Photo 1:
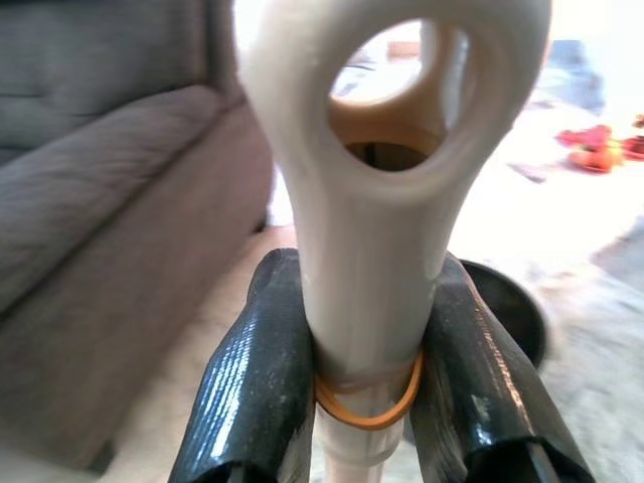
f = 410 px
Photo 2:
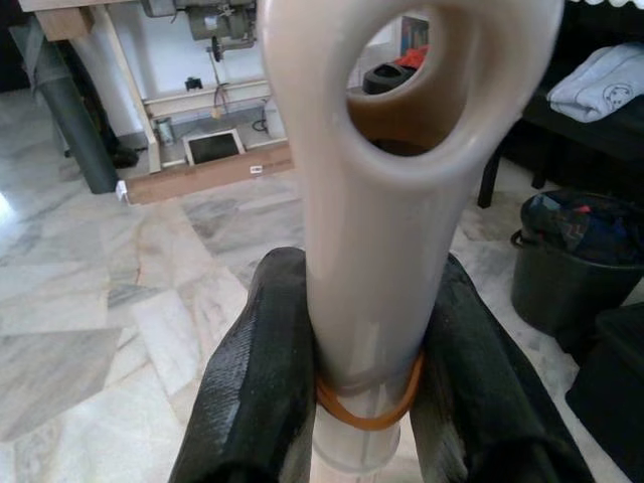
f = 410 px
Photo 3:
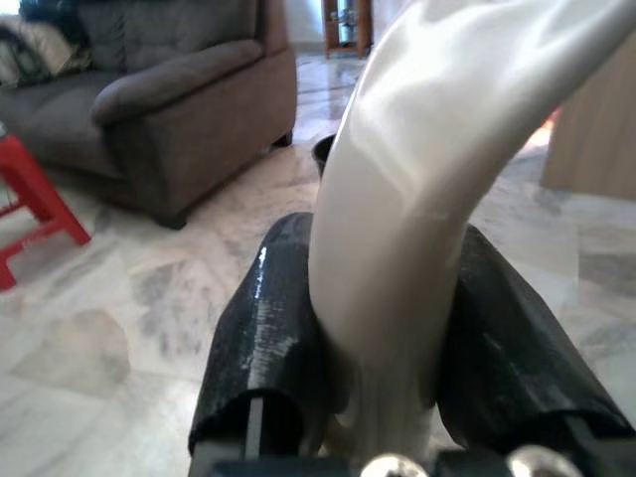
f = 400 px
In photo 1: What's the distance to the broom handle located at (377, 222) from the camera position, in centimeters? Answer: 6
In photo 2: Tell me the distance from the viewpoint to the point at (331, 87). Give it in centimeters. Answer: 7
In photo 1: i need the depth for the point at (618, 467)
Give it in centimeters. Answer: 71
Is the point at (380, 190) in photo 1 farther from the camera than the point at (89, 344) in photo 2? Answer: no
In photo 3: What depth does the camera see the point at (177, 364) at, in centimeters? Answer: 100
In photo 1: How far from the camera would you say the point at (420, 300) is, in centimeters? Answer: 6
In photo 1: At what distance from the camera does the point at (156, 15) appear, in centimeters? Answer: 80
